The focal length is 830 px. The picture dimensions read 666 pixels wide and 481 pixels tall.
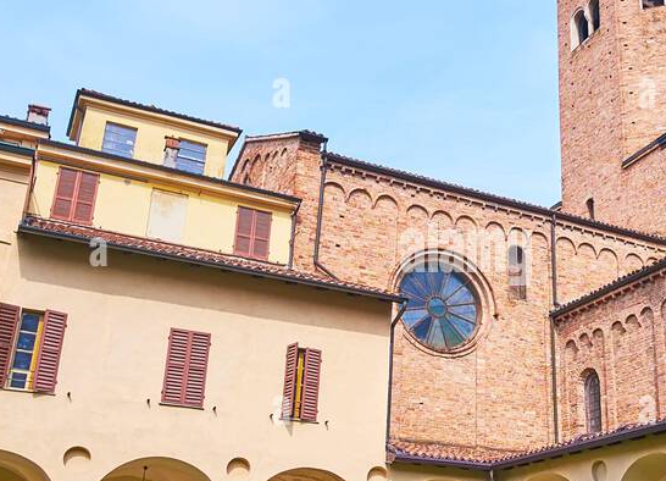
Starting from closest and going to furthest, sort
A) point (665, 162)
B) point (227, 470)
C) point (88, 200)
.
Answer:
point (227, 470), point (88, 200), point (665, 162)

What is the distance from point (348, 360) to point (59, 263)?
591cm

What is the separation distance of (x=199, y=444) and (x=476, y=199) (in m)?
11.8

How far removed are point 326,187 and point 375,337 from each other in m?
5.58

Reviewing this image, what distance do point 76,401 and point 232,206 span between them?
6244 millimetres

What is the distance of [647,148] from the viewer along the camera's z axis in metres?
27.0

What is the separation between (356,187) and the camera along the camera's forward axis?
22.7 meters

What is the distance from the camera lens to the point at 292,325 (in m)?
17.6

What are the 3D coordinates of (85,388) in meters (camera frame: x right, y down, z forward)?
(-4.43, 2.75, 15.84)

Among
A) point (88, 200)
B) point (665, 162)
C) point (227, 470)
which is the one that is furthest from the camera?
point (665, 162)

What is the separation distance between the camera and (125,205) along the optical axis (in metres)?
19.4

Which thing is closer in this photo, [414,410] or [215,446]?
[215,446]

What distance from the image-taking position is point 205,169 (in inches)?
881

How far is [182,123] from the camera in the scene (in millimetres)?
22457

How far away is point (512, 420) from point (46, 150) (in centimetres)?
1323

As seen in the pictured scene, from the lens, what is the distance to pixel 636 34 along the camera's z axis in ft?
97.1

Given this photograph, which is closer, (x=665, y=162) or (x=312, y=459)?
(x=312, y=459)

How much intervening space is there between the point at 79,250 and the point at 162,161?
18.6 ft

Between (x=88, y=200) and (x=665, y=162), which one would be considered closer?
(x=88, y=200)

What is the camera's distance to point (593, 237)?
25280 mm

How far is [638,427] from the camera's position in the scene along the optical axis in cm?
1426

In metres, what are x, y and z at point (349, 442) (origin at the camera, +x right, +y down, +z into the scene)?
(0.36, 4.21, 17.08)

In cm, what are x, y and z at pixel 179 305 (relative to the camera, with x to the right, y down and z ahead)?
(-296, 134, 1705)
